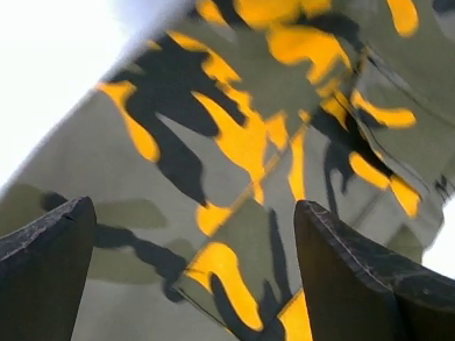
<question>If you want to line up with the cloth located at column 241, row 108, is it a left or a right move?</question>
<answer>Right.</answer>
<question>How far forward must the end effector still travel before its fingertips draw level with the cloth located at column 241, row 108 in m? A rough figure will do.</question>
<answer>0.12 metres.</answer>
